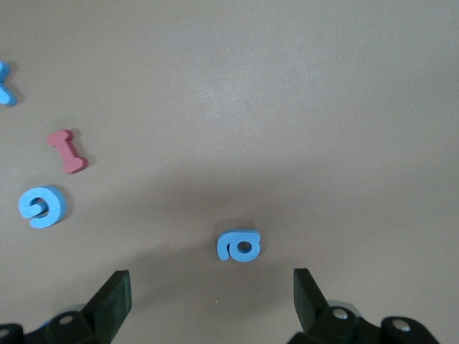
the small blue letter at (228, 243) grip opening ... 3 cm
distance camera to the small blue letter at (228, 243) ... 22 cm
